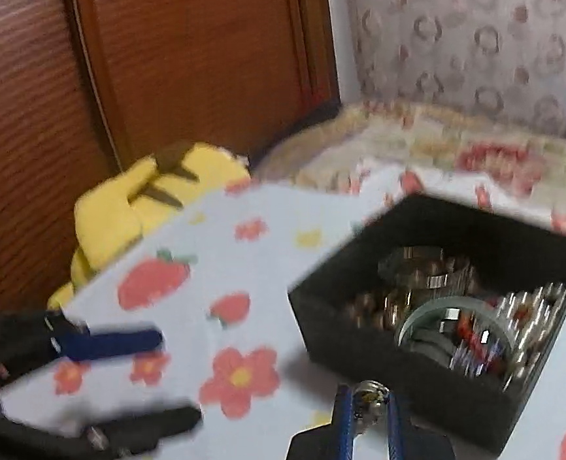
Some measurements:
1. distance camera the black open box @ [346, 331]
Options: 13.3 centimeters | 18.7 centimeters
18.7 centimeters
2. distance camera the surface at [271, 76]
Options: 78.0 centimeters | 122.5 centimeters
122.5 centimeters
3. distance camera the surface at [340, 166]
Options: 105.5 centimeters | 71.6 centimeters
105.5 centimeters
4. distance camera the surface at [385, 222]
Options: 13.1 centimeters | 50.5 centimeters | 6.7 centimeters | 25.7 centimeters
25.7 centimeters
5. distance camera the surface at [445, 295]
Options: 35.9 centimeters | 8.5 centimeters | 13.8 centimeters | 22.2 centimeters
22.2 centimeters
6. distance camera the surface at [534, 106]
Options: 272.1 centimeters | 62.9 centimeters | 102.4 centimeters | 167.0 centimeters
167.0 centimeters
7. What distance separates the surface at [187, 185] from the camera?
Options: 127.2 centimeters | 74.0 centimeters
74.0 centimeters
